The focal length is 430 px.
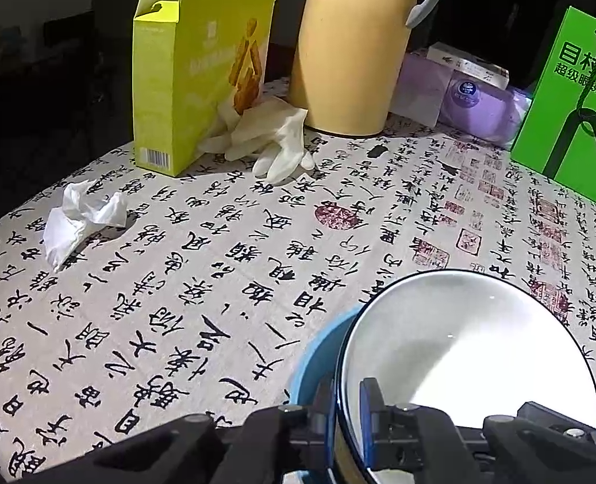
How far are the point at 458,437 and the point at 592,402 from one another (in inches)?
4.43

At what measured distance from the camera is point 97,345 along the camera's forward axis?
25.2 centimetres

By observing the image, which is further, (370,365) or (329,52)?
(329,52)

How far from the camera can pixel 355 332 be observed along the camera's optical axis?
0.16m

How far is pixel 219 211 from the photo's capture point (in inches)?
15.05

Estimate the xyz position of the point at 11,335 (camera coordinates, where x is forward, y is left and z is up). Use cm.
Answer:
(24.3, 20.0, -5.7)

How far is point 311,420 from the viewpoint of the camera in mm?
106

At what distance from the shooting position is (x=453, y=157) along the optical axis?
1.881ft

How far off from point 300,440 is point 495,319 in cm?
13.2

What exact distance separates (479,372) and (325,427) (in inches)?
4.81

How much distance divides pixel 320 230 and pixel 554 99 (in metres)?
0.46

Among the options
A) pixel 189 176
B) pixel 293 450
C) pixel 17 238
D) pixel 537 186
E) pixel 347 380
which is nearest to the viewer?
pixel 293 450

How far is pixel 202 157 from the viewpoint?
455 mm

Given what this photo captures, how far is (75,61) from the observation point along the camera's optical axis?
5.663 feet

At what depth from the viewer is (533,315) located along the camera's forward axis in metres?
0.18

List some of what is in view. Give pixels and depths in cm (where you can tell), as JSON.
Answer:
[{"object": "crumpled tissue", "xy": [76, 221], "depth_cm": 32.6}, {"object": "open yellow-green carton", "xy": [196, 71], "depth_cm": 38.1}, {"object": "green bag", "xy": [592, 107], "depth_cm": 52.1}, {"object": "yellow jug", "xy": [357, 32], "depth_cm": 47.3}, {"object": "white bowl", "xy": [466, 348], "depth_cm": 19.6}, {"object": "blue bowl", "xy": [317, 365]}]

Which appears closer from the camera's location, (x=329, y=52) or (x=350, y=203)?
(x=350, y=203)

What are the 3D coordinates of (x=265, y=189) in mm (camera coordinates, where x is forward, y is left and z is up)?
(420, 32, 51)
